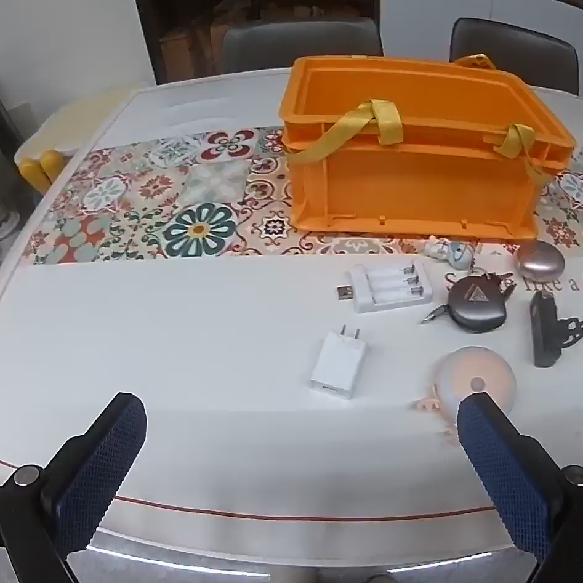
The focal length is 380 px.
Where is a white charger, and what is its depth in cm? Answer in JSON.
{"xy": [338, 364], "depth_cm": 30.1}
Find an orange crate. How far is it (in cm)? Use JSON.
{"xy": [444, 180], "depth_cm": 35.3}
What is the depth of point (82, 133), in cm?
121.7
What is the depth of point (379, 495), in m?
0.251
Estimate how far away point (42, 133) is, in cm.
130.5
